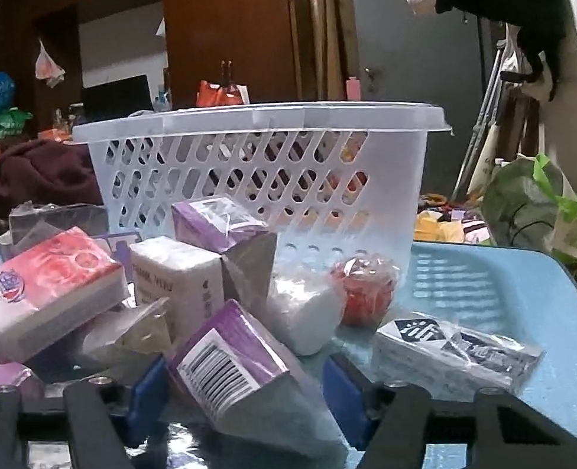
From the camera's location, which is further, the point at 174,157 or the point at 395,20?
the point at 395,20

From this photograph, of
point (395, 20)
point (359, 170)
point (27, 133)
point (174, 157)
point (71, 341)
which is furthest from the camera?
point (27, 133)

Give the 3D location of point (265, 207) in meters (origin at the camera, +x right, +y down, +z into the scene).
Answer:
(-0.015, -0.018, 0.292)

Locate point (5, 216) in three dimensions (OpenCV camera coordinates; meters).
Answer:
(-0.727, -0.056, 0.970)

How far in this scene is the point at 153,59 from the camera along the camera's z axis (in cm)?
299.0

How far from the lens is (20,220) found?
0.804 feet

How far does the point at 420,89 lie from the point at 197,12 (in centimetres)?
140.9

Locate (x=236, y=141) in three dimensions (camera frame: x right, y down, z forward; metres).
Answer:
(-0.032, -0.060, 0.276)

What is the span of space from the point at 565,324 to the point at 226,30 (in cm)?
249.4

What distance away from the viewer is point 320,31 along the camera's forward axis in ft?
8.353

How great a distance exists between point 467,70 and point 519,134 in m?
1.187

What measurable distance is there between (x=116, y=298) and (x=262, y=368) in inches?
4.39

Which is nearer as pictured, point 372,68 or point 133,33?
point 372,68

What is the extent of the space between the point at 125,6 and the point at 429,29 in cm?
213.4

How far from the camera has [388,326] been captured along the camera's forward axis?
20.5cm

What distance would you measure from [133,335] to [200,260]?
0.136 feet

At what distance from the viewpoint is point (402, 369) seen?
19.2cm

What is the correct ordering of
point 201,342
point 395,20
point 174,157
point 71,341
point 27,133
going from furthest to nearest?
point 27,133, point 395,20, point 174,157, point 71,341, point 201,342

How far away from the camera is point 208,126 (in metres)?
0.271

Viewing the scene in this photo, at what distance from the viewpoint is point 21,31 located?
2.665 meters

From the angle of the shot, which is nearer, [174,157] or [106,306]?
[106,306]

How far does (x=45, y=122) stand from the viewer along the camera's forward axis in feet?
9.507

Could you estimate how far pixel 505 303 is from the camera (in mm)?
284
